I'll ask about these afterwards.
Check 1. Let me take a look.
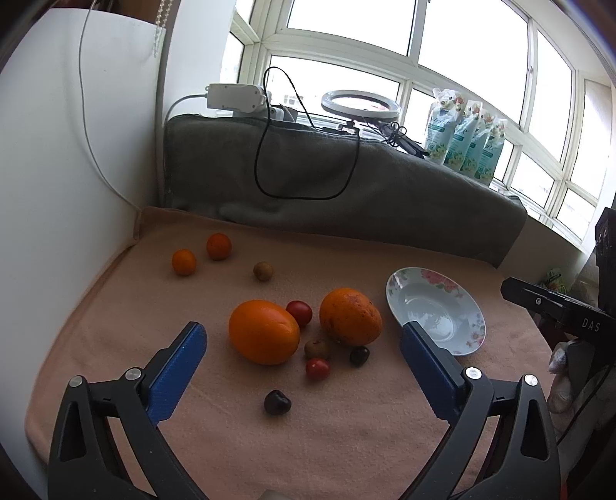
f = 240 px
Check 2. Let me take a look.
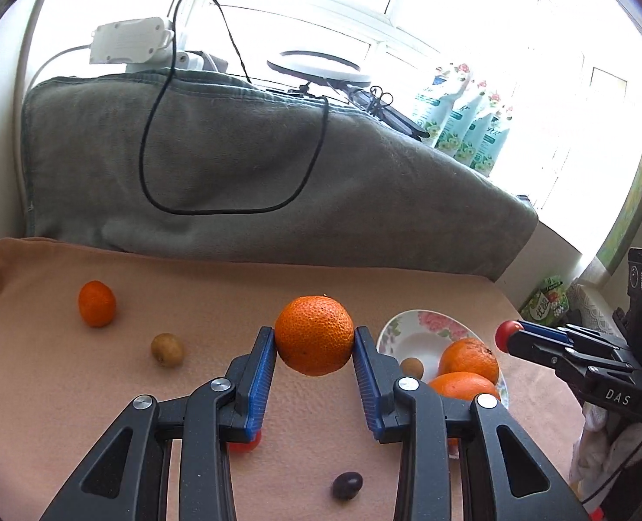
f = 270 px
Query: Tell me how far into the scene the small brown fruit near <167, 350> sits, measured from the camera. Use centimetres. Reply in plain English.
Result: The depth of the small brown fruit near <167, 350> is 17.1 centimetres.
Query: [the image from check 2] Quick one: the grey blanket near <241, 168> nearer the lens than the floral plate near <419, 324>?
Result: Yes
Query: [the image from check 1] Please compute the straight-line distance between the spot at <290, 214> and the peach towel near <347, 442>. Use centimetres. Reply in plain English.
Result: The distance from the spot at <290, 214> to the peach towel near <347, 442> is 34.6 centimetres.
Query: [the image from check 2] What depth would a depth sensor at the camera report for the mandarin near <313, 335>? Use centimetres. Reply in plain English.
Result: The distance from the camera to the mandarin near <313, 335> is 10.5 centimetres.
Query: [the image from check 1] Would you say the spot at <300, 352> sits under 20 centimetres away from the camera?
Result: No
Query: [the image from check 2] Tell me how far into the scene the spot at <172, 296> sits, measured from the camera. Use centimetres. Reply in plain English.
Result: The camera depth at the spot at <172, 296> is 23.5 centimetres.
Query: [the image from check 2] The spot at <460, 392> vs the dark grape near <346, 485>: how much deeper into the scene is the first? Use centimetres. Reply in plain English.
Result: The depth gap between the dark grape near <346, 485> and the farther spot at <460, 392> is 3.0 centimetres.
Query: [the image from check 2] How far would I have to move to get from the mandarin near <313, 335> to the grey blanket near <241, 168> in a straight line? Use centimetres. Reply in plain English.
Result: The vector from the mandarin near <313, 335> to the grey blanket near <241, 168> has a length of 18.0 centimetres.
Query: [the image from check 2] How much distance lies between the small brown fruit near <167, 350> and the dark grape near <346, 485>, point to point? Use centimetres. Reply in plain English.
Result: The distance of the small brown fruit near <167, 350> from the dark grape near <346, 485> is about 16.5 centimetres.
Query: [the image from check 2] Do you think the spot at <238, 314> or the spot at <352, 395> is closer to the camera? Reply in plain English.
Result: Of the spot at <238, 314> and the spot at <352, 395>, nearest the camera position is the spot at <352, 395>.
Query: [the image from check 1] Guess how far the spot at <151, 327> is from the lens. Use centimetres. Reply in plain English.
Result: The range from the camera to the spot at <151, 327> is 22.9 centimetres.
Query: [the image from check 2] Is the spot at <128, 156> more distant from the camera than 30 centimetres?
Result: No
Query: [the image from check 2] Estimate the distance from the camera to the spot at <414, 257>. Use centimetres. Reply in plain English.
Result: The estimated depth of the spot at <414, 257> from the camera is 37.6 centimetres.
